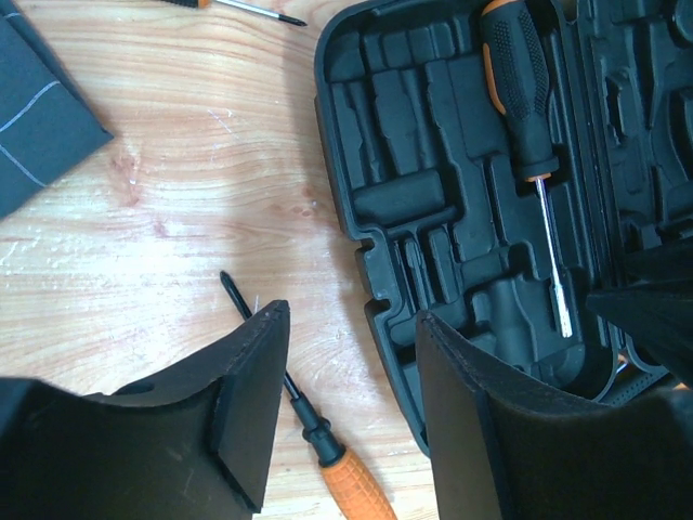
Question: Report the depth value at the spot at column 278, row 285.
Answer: 236 millimetres

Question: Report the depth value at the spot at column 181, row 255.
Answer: 220 millimetres

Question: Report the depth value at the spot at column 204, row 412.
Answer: 65 millimetres

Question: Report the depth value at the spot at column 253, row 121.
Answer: 221 millimetres

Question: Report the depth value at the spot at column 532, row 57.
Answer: 225 millimetres

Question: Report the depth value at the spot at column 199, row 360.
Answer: 93 millimetres

